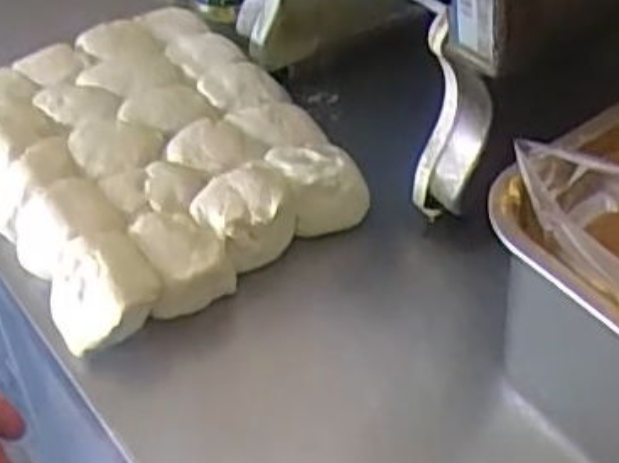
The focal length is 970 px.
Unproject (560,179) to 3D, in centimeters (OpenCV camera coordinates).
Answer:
(13.2, -2.7, 50.4)

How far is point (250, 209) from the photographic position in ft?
2.207

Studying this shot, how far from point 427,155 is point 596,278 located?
0.233 m

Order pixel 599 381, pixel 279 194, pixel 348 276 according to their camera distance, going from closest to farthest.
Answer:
pixel 599 381, pixel 279 194, pixel 348 276

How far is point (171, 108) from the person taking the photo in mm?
747

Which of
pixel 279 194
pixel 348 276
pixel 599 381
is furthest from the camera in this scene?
pixel 348 276

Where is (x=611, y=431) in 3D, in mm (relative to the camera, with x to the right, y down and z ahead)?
(195, 129, 623)

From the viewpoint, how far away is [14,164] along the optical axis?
0.693m

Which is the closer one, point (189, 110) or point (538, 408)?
point (538, 408)

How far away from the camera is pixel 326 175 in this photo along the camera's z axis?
704 millimetres

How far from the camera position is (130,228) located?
2.197 ft

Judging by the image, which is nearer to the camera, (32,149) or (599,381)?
(599,381)

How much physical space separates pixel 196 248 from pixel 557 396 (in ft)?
0.846

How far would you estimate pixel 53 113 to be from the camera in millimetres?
743

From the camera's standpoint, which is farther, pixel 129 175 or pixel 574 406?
pixel 129 175

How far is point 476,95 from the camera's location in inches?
25.28

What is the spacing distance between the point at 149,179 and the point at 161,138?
45mm

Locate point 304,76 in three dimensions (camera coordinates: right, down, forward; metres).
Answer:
(-0.005, -0.138, 0.860)

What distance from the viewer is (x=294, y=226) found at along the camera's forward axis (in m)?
0.721

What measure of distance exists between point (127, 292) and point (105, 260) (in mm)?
30

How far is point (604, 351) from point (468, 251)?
16.3 centimetres

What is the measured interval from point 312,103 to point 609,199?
0.386 metres

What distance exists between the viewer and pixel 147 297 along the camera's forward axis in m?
0.625
